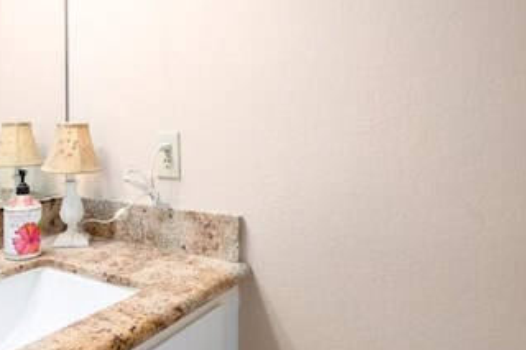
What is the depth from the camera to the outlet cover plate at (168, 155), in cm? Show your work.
Opposite edges: (169, 131), (169, 179)
Real span parallel to the image plane ≈ 12.3 cm
Span in pixels = 179 - 131 = 48 px
Focal length ≈ 490 px
Distance = focal length · real span / span in pixels = 490 · 12.3 / 48 = 125.6 cm
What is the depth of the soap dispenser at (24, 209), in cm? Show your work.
Opposite edges: (22, 169), (22, 260)
Real span parallel to the image plane ≈ 22.3 cm
Span in pixels = 260 - 169 = 91 px
Distance = focal length · real span / span in pixels = 490 · 22.3 / 91 = 120.1 cm
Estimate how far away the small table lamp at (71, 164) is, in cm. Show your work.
Opposite edges: (71, 121), (71, 247)
Real span parallel to the image plane ≈ 33.2 cm
Span in pixels = 247 - 121 = 126 px
Distance = focal length · real span / span in pixels = 490 · 33.2 / 126 = 129.1 cm
